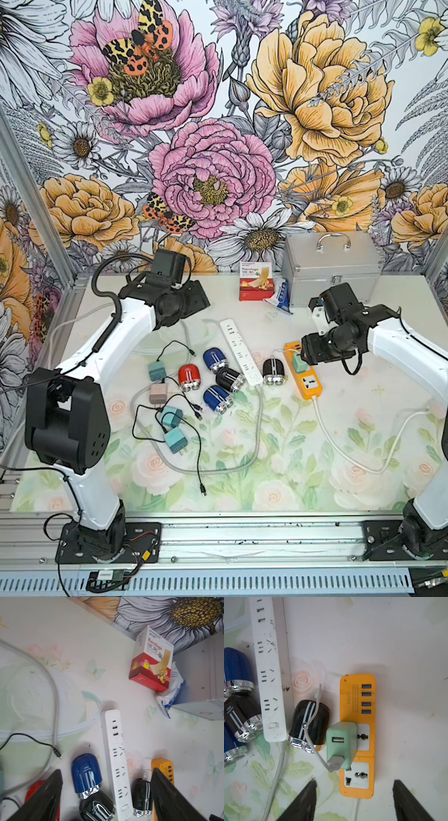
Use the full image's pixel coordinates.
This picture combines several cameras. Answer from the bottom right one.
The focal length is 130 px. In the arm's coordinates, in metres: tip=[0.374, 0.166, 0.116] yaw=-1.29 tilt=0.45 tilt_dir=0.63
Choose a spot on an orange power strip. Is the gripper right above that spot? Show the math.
Orange power strip: at (357, 693)
Spot straight below the gripper: (364, 751)
Offset right in the image: about -0.010 m
Offset up in the image: about 0.073 m
Image right, in the arm's axes = (cos(yaw), sin(yaw)) = (cos(-1.29), sin(-1.29)) = (0.277, -0.961)
Image up, in the arm's axes = (-sin(yaw), cos(yaw)) = (0.961, 0.277)
Move = offset right * image right + offset up * image up = -0.010 * (0.277, -0.961) + 0.073 * (0.961, 0.277) = (0.067, 0.030) m
Goal = tip + move = (0.374, 0.166) + (0.067, 0.030) = (0.441, 0.196) m
Distance to move = sqrt(0.067^2 + 0.030^2) = 0.073 m
Lined up (within 0.02 m)? 0.073 >= 0.02, so no
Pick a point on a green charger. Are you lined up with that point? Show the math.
Green charger: at (342, 744)
Spot straight below the gripper: (364, 751)
Offset right in the image: about -0.019 m
Offset up in the image: about 0.020 m
Image right, in the arm's axes = (cos(yaw), sin(yaw)) = (cos(-1.29), sin(-1.29)) = (0.277, -0.961)
Image up, in the arm's axes = (-sin(yaw), cos(yaw)) = (0.961, 0.277)
Move = offset right * image right + offset up * image up = -0.019 * (0.277, -0.961) + 0.020 * (0.961, 0.277) = (0.014, 0.024) m
Goal = tip + move = (0.374, 0.166) + (0.014, 0.024) = (0.388, 0.190) m
Distance to move = sqrt(0.014^2 + 0.024^2) = 0.028 m
Lined up (within 0.02 m)? 0.028 >= 0.02, so no
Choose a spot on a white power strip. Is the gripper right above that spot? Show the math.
White power strip: at (269, 674)
Spot straight below the gripper: (364, 751)
Offset right in the image: about -0.149 m
Offset up in the image: about 0.101 m
Image right, in the arm's axes = (cos(yaw), sin(yaw)) = (cos(-1.29), sin(-1.29)) = (0.277, -0.961)
Image up, in the arm's axes = (-sin(yaw), cos(yaw)) = (0.961, 0.277)
Move = offset right * image right + offset up * image up = -0.149 * (0.277, -0.961) + 0.101 * (0.961, 0.277) = (0.056, 0.171) m
Goal = tip + move = (0.374, 0.166) + (0.056, 0.171) = (0.430, 0.337) m
Distance to move = sqrt(0.056^2 + 0.171^2) = 0.180 m
Lined up (within 0.02 m)? 0.180 >= 0.02, so no
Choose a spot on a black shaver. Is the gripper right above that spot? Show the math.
Black shaver: at (319, 726)
Spot straight below the gripper: (364, 751)
Offset right in the image: about -0.067 m
Offset up in the image: about 0.030 m
Image right, in the arm's axes = (cos(yaw), sin(yaw)) = (cos(-1.29), sin(-1.29)) = (0.277, -0.961)
Image up, in the arm's axes = (-sin(yaw), cos(yaw)) = (0.961, 0.277)
Move = offset right * image right + offset up * image up = -0.067 * (0.277, -0.961) + 0.030 * (0.961, 0.277) = (0.010, 0.073) m
Goal = tip + move = (0.374, 0.166) + (0.010, 0.073) = (0.384, 0.239) m
Distance to move = sqrt(0.010^2 + 0.073^2) = 0.074 m
Lined up (within 0.02 m)? 0.074 >= 0.02, so no
